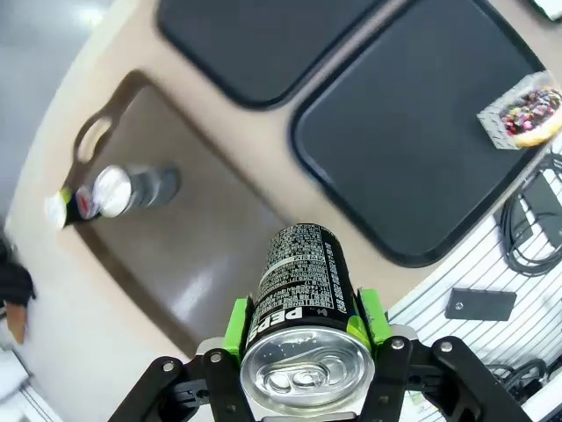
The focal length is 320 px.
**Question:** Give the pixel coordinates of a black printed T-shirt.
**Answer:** This photo doesn't show any black printed T-shirt.

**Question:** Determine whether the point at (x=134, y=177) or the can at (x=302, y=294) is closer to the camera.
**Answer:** the can at (x=302, y=294)

